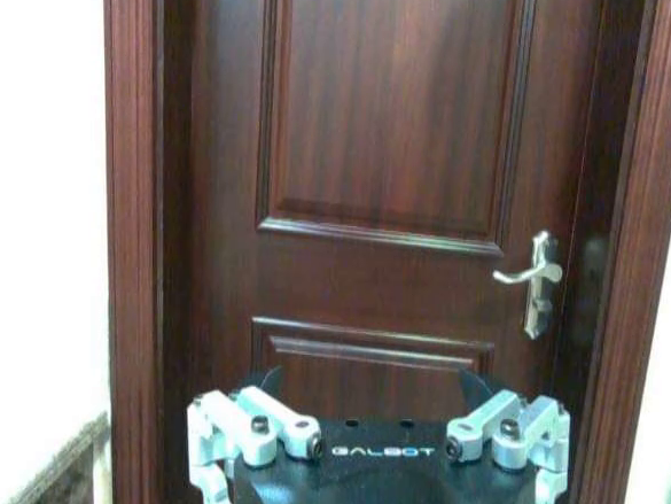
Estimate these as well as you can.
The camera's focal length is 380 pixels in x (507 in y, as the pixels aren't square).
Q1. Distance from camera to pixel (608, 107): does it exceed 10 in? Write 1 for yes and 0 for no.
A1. 1

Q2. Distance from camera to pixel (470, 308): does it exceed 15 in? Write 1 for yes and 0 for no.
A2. 1

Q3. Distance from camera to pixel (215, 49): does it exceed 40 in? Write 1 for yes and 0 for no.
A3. 0

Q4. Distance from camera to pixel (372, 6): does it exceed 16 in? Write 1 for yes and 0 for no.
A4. 1

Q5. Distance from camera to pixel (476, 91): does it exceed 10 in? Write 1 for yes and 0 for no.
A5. 1

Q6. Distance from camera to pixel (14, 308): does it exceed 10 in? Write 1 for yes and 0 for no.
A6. 1

